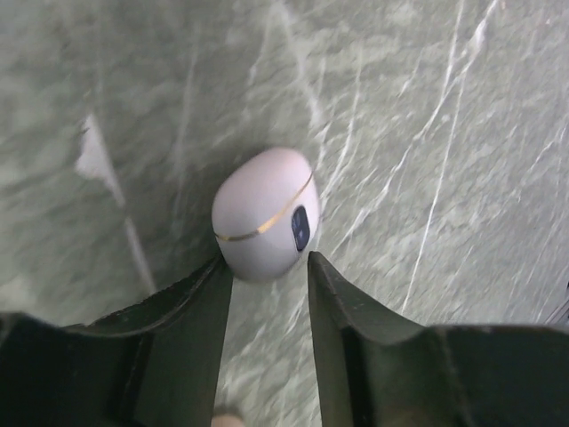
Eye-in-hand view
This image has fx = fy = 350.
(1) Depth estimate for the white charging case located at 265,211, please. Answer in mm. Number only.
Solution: 120
